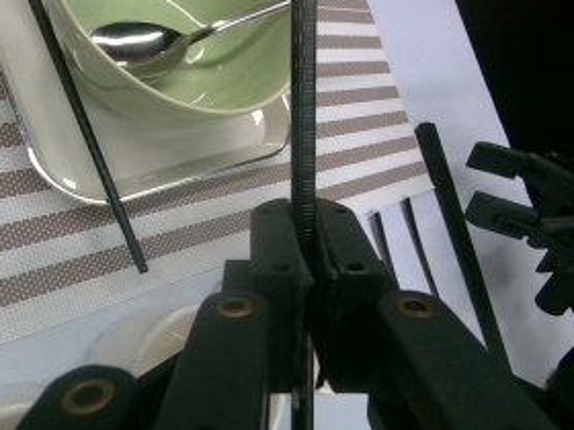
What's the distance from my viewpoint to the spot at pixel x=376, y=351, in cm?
7.8
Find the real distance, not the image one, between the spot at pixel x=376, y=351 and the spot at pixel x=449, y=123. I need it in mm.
389
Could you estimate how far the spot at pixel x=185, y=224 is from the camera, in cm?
23.7
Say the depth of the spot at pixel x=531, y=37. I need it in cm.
54.4
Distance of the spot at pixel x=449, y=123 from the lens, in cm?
42.6
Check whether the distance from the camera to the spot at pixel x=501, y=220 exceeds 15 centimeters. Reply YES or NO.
YES.
